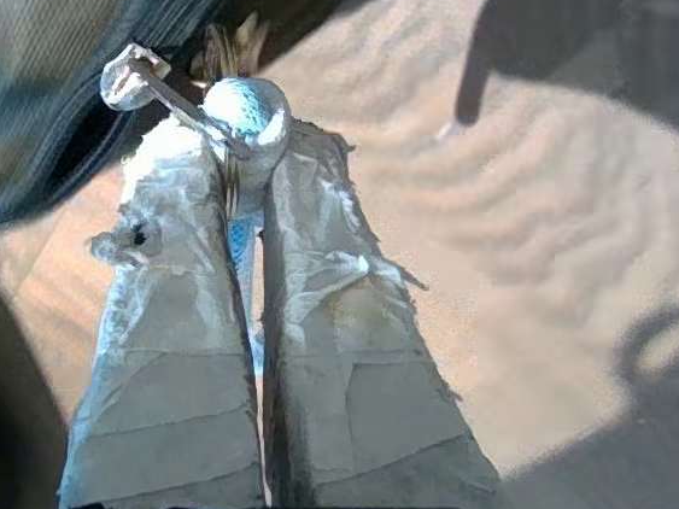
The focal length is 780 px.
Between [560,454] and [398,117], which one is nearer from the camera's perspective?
[398,117]

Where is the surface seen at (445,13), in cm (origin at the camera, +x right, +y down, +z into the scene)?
(3.9, -9.2, 30.4)

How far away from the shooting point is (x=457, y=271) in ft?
1.215

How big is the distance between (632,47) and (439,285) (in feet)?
0.435

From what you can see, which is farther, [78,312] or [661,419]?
[78,312]

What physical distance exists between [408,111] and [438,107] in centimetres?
1.2

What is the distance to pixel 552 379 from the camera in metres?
0.387

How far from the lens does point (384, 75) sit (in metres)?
0.326

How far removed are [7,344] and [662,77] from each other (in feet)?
1.416

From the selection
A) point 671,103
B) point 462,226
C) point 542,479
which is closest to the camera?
point 671,103

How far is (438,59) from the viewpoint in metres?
0.315

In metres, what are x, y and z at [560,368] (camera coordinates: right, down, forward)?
(0.096, 0.050, 0.383)

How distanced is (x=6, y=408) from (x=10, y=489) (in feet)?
0.194

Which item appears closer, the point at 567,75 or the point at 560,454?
the point at 567,75

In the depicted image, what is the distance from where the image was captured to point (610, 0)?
0.941ft

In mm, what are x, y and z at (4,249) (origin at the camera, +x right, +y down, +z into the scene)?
(-213, -2, 467)

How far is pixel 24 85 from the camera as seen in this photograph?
0.460 feet

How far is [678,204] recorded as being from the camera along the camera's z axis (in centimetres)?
32.3

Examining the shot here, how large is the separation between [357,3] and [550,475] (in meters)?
0.254

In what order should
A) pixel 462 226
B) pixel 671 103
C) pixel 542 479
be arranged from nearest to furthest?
pixel 671 103
pixel 462 226
pixel 542 479

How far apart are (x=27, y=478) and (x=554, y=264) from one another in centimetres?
44.3

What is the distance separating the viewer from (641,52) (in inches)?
11.58

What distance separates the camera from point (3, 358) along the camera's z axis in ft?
1.750
